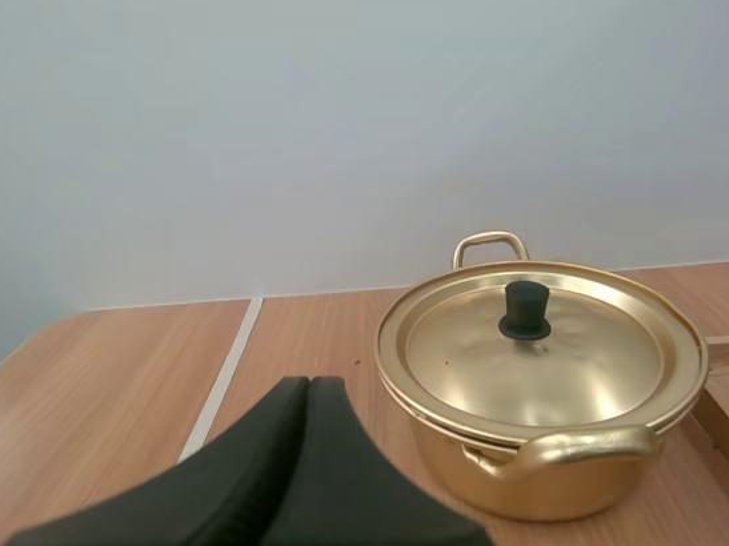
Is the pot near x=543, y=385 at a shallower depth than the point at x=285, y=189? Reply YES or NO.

YES

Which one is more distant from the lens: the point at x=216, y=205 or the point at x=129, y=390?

point at x=216, y=205

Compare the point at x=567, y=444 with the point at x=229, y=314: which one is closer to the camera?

point at x=567, y=444

